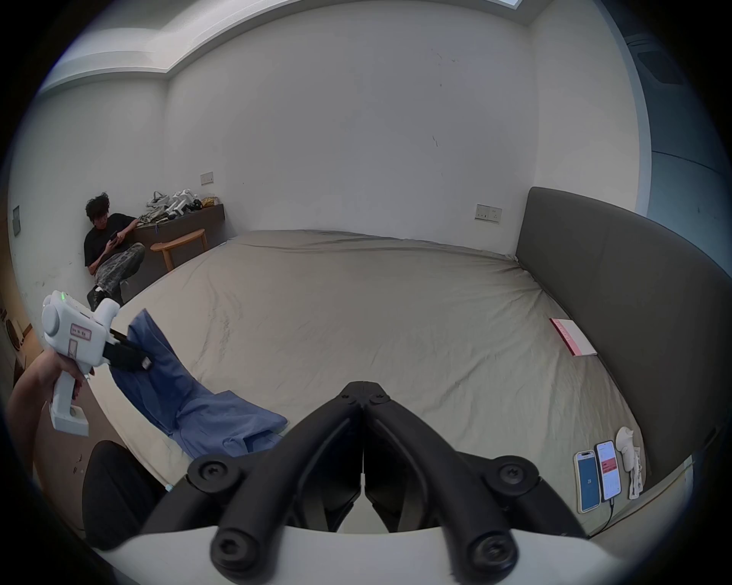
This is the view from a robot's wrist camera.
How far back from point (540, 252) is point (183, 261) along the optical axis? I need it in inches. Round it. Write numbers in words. Nine inches
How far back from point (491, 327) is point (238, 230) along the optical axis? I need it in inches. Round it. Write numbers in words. Thirty-seven inches
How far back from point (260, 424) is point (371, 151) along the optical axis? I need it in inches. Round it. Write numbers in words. Thirty-two inches
